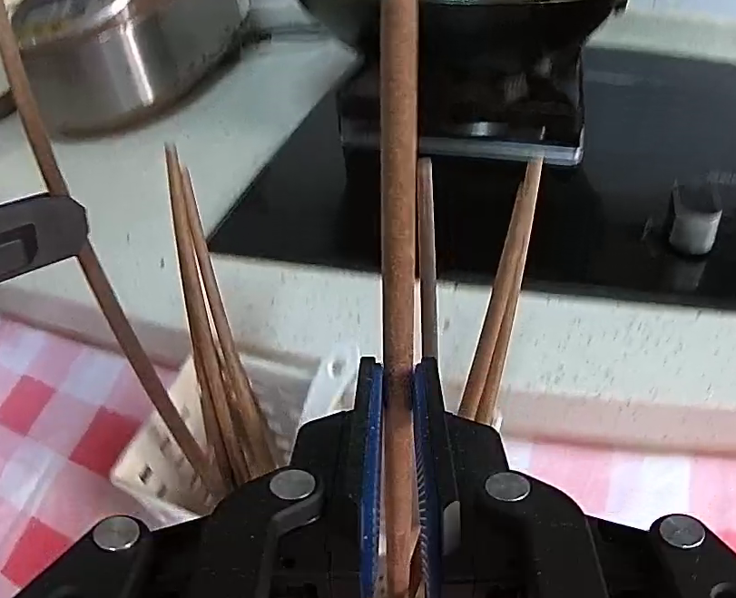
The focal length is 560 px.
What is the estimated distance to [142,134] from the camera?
589 millimetres

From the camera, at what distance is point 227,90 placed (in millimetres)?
642

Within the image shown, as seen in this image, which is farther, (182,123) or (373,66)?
(182,123)

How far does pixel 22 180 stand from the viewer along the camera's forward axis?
564 mm

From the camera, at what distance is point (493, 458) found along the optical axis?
9.1cm

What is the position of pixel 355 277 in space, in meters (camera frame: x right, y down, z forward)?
(-0.008, -0.014, 0.369)

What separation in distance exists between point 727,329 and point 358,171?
306mm

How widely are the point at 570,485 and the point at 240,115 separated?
488 millimetres

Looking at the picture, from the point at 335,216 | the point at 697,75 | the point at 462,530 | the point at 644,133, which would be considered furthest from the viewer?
the point at 697,75

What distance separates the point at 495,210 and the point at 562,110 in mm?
102

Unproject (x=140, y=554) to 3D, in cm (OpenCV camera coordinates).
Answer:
(-3.1, 3.5, 6.6)

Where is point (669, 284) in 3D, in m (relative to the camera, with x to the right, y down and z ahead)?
(0.191, -0.006, 0.321)

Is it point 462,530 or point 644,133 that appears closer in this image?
point 462,530

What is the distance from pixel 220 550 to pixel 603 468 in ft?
1.109

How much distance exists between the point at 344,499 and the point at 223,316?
7.28 inches

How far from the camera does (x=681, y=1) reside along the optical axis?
599 mm

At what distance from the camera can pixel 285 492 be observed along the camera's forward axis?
0.079 m

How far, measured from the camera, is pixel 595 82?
1.764 feet

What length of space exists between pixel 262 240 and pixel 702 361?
30.8 centimetres

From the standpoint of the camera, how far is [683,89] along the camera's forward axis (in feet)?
1.690

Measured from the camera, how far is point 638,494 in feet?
1.066

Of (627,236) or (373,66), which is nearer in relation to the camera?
(627,236)

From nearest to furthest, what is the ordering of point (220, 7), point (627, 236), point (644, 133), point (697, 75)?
1. point (627, 236)
2. point (644, 133)
3. point (697, 75)
4. point (220, 7)
